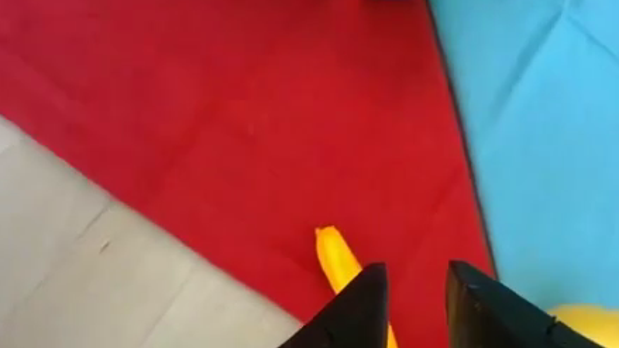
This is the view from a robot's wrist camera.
Is pixel (141,248) out past 8 cm from the camera? Write 1 for yes and 0 for no. -> 1
Determine the distance from pixel (411,121) to pixel (129,145). -> 12.9 cm or so.
From this vantage point, how far off is pixel (426,327)? -> It's 19.6 cm away.
I want the one farther from the camera, pixel (129,145) or pixel (458,320). -> Pixel (129,145), by depth.
